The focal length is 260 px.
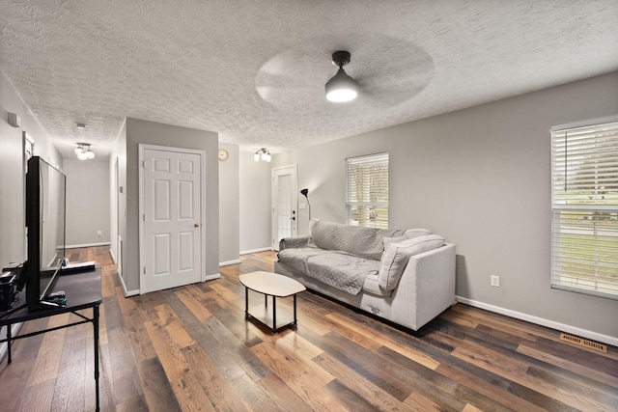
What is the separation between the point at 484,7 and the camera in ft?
4.98

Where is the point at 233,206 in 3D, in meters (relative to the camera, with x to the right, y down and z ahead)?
(-1.49, 0.00, 5.12)

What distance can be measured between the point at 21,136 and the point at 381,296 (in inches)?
163

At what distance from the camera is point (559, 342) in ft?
7.73

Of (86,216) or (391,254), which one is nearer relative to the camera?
(391,254)

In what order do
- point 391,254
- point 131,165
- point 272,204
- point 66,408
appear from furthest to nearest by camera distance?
point 272,204, point 131,165, point 391,254, point 66,408

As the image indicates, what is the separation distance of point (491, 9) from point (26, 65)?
3420 mm

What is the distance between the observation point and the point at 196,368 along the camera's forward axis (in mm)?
2008

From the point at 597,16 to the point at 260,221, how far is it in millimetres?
5727

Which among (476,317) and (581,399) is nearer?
(581,399)

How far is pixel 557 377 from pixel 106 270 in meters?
6.18

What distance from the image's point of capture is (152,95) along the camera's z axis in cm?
272

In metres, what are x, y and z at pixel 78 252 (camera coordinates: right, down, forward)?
(-5.66, 1.14, 6.40)

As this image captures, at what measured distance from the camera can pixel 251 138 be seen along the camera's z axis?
182 inches

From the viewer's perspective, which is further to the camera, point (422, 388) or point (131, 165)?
point (131, 165)

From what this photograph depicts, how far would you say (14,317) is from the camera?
1.32 m

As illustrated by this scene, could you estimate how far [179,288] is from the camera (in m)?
3.79

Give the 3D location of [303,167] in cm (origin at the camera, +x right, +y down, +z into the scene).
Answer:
(-11, -81, 549)

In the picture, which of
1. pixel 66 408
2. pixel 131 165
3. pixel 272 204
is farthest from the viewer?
pixel 272 204

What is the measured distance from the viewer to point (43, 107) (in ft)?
10.1

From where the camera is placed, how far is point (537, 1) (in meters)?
1.48

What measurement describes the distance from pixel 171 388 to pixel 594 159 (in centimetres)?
401

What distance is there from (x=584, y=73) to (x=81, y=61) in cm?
426
